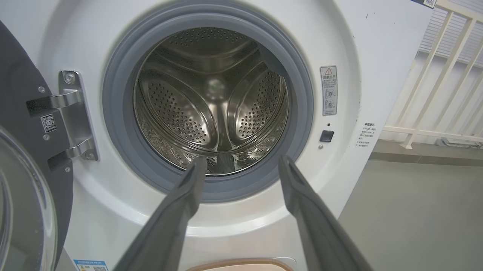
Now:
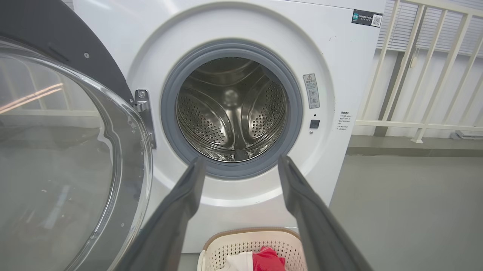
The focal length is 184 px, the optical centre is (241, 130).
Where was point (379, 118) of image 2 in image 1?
hidden
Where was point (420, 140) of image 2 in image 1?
[409, 146]
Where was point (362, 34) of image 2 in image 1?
[408, 15]
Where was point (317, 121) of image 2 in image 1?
[331, 133]
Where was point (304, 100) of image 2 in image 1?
[317, 103]
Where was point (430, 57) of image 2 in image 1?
[430, 61]
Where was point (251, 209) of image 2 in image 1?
[234, 239]
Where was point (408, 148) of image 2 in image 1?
[399, 153]
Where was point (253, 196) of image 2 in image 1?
[237, 222]
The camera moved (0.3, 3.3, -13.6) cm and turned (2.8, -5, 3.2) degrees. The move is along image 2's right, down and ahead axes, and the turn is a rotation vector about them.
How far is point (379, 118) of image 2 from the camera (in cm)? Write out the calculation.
Match in image 1: hidden, so can't triangulate
Depth ≈ 146.3 cm
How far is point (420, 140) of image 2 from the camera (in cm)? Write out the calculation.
Match in image 1: (409, 146)
Lens distortion: too large to triangulate
Depth ≈ 129.6 cm
